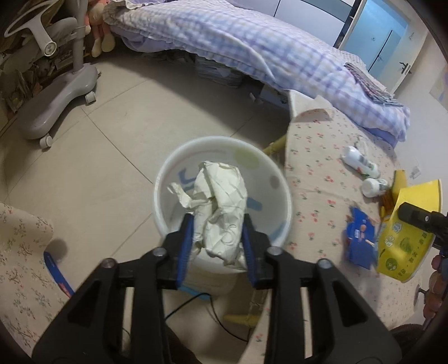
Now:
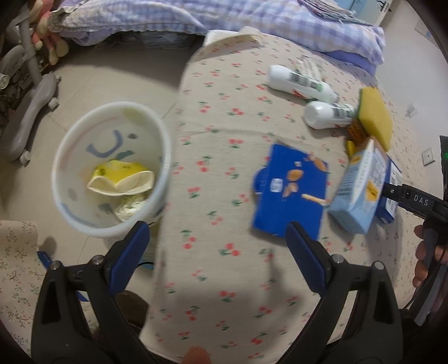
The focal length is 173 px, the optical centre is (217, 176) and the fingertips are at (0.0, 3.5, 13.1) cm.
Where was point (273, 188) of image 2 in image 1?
[356, 235]
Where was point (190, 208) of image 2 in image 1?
[309, 247]
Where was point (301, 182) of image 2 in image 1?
[365, 232]
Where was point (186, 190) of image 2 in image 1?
[307, 234]
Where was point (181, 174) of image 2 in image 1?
[303, 222]
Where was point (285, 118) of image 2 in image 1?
[352, 187]
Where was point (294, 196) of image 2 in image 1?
[363, 241]
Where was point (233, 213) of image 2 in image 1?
[333, 251]
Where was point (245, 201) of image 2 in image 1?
[339, 243]
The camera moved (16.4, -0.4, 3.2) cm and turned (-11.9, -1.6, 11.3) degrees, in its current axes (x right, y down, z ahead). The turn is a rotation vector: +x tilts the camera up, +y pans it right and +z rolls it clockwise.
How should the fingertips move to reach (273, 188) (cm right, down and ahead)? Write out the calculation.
Match in image 1: (356, 235)
Lens distortion: too large to triangulate
Estimated depth ≈ 15.0 cm
Right of the camera ≈ 5.1 cm
Down from the camera ≈ 1.1 cm
Offset = (right, down, depth) − fingertips = (5.1, 1.1, 15.0) − (0.0, 3.5, 13.1) = (5.1, -2.4, 1.9) cm
Would the fingertips close on that exact spot? no
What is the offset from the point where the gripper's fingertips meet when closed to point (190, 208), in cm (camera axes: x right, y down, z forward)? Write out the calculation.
Match in image 1: (309, 247)
Lens distortion: too large to triangulate
Estimated depth ≈ 16.5 cm
Right of the camera = (x − centre x) × depth / focal length = (190 − 217) × 16.5 / 173 = -2.6 cm
Down from the camera = (y − centre y) × depth / focal length = (208 − 176) × 16.5 / 173 = 3.1 cm
Offset = (right, down, depth) − fingertips = (-2.6, 3.1, 16.5) − (0.0, 3.5, 13.1) = (-2.6, -0.4, 3.4) cm
Would the fingertips close on that exact spot? no
